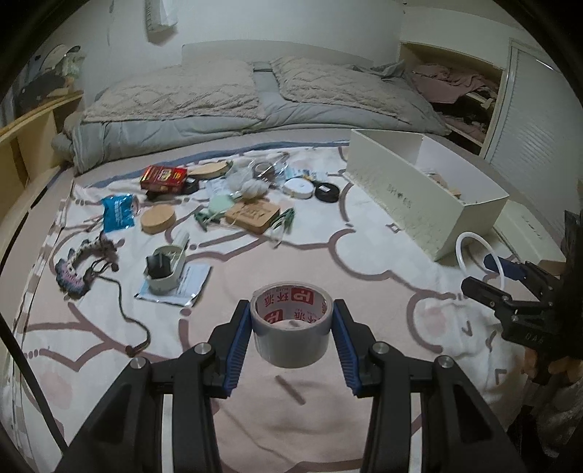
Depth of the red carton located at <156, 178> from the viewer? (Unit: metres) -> Around 0.361 metres
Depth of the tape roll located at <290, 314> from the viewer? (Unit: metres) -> Around 0.132 metres
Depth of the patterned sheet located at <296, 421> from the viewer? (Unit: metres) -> Around 0.155 metres
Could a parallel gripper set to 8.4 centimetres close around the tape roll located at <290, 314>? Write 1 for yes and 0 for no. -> 1
